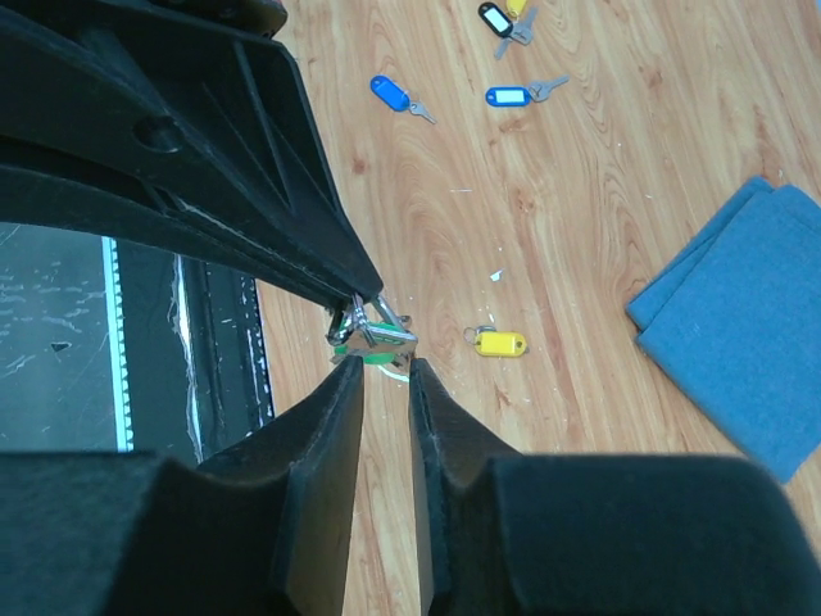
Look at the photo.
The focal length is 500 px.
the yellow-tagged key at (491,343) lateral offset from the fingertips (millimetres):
right by 85
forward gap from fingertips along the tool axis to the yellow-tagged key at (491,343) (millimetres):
192
